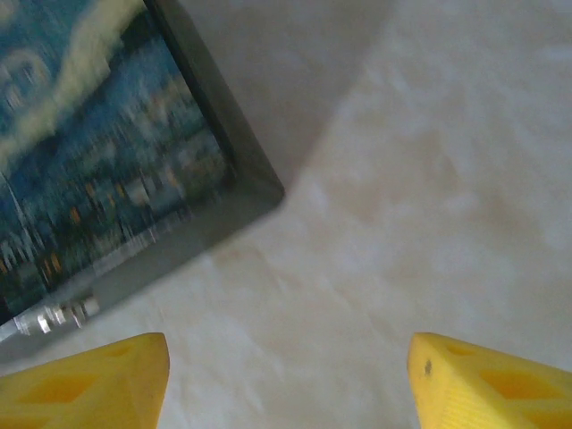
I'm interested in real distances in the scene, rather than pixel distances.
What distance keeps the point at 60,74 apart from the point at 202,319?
15.7 cm

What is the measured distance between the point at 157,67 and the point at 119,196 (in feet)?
0.190

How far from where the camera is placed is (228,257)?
8.95 inches

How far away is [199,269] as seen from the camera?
0.761 ft

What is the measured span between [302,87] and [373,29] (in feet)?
0.180

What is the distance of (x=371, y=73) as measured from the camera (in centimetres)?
21.3

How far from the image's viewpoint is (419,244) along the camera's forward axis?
198mm

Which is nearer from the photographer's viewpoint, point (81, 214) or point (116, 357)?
point (116, 357)

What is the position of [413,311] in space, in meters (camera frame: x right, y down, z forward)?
(0.071, 0.052, 0.196)

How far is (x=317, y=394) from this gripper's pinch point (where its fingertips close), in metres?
0.133

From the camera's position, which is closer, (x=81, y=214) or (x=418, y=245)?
(x=81, y=214)

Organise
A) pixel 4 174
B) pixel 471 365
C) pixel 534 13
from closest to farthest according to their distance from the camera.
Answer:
pixel 471 365, pixel 4 174, pixel 534 13

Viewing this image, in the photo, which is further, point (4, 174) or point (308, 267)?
point (308, 267)

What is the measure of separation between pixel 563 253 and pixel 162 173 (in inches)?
7.91

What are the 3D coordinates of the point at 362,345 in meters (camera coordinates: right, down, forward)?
(0.044, 0.073, 0.201)

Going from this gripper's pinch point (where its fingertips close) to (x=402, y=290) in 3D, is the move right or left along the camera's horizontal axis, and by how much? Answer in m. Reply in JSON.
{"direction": "right", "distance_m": 0.065}

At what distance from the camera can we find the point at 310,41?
225 millimetres

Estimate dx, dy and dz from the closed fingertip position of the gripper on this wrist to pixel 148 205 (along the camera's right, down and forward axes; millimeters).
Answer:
(-58, -41, 53)

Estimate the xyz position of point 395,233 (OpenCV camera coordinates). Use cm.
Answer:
(6.3, 0.9, 20.2)

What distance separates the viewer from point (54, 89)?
16.4 centimetres

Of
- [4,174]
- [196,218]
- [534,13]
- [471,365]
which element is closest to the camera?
[471,365]

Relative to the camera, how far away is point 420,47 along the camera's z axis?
0.207 m

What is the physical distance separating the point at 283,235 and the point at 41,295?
0.420ft

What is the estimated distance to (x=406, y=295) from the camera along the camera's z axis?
0.648 ft

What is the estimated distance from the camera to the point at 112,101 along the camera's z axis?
15.5 cm

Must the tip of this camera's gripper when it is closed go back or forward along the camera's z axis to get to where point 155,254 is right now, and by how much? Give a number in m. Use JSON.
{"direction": "forward", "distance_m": 0.072}

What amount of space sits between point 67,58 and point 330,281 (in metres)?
0.178
